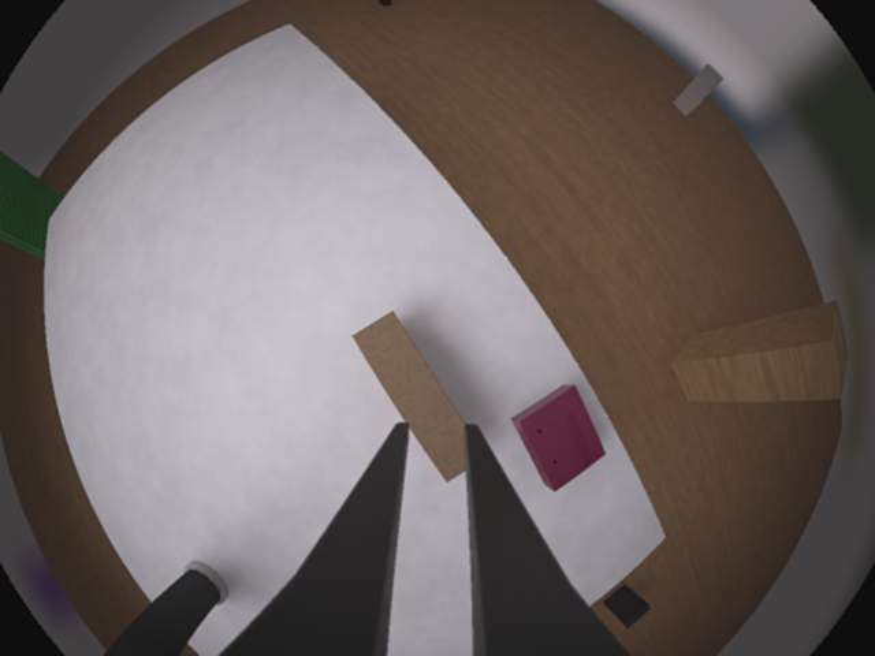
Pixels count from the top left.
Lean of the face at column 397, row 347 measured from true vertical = 90 deg
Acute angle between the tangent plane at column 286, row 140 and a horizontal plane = 0 deg
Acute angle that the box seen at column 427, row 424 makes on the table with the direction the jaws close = 56 deg
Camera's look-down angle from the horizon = 80 deg
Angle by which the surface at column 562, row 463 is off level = 1 deg
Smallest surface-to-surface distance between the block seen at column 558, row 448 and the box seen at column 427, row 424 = 5.6cm
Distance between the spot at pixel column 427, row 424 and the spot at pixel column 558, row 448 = 17.4cm
